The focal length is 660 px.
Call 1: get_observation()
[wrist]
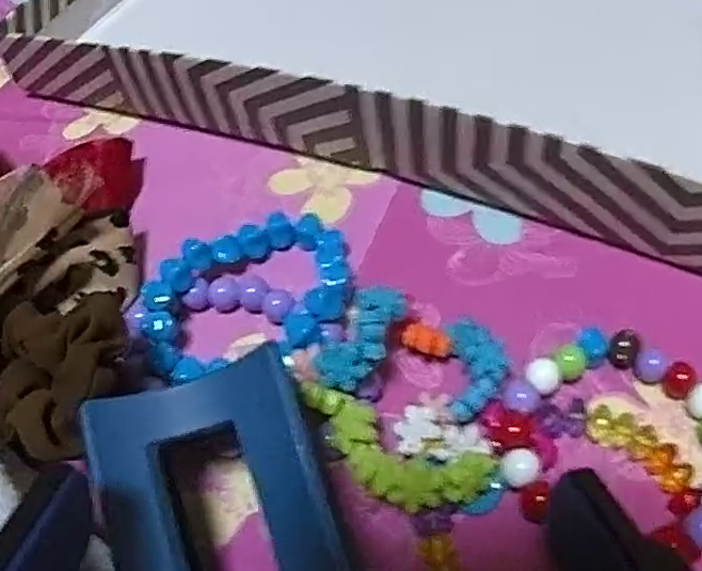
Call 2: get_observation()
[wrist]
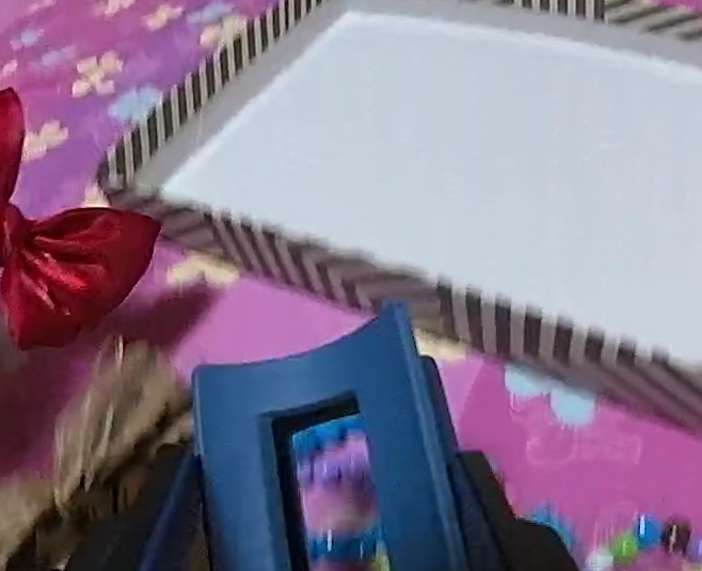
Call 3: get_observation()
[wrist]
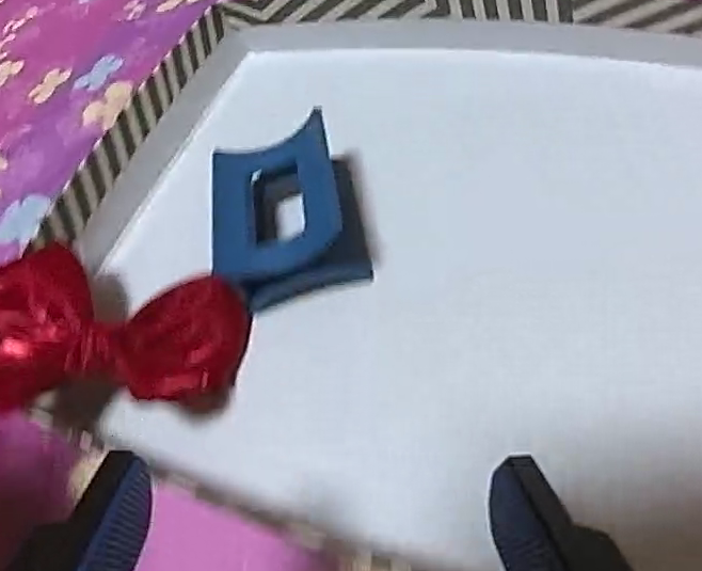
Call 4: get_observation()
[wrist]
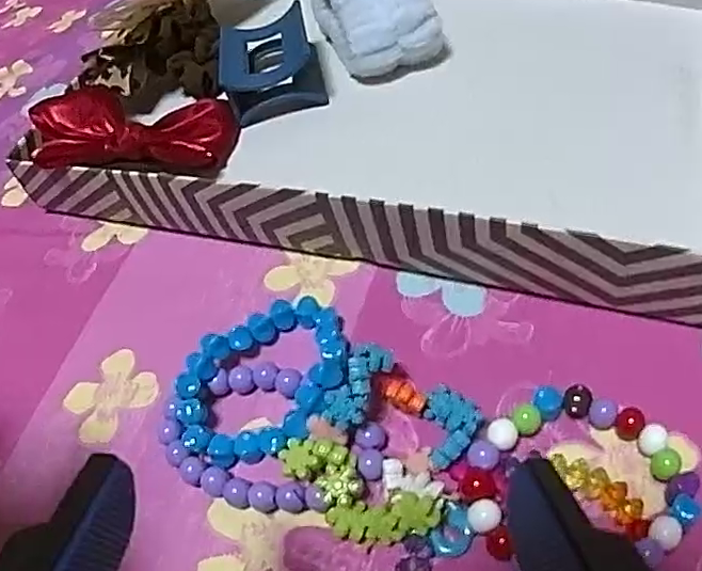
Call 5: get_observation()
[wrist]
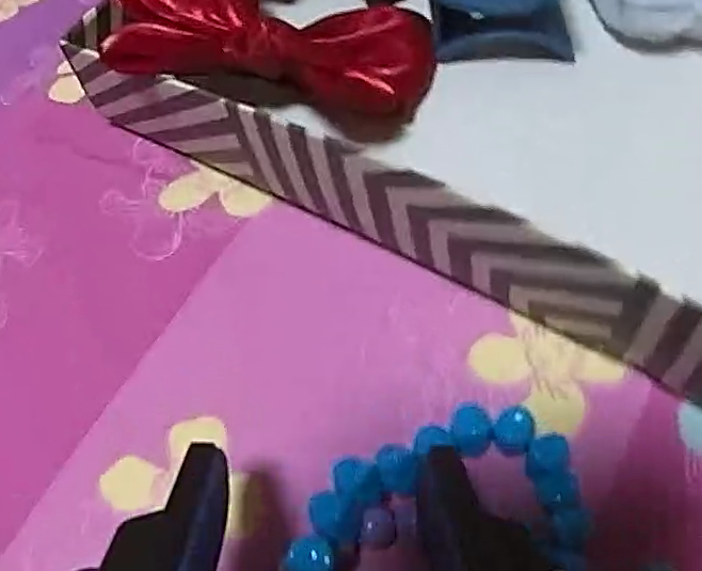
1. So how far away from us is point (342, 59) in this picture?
18.3 cm
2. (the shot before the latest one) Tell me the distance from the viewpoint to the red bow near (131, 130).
29.5 cm
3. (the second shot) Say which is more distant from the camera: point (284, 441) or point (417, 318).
point (417, 318)
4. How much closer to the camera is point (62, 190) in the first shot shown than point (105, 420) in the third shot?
4.1 cm
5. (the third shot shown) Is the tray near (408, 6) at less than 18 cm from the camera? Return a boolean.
false
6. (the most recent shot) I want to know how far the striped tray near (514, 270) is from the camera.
13.8 cm
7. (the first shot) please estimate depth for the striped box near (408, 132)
19.4 cm
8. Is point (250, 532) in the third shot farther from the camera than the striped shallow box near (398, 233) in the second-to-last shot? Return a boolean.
false
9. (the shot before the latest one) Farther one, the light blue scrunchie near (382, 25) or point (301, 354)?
the light blue scrunchie near (382, 25)
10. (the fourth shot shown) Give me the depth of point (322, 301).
24.5 cm
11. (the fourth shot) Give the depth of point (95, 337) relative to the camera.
25.8 cm
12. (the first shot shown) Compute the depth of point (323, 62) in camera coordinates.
26.2 cm
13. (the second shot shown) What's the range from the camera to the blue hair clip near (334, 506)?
20.4 cm
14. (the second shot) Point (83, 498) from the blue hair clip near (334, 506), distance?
8.4 cm
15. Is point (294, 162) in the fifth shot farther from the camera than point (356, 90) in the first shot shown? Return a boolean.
false
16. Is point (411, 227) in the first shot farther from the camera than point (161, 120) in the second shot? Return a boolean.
false
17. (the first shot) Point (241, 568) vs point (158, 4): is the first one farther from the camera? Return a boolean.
false
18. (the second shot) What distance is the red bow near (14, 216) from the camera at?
21.1 cm
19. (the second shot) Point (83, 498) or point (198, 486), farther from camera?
point (83, 498)
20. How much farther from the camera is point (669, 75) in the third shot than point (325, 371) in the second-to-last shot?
3.2 cm
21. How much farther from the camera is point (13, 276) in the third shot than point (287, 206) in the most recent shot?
4.4 cm
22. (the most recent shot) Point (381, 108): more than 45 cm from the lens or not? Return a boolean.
false
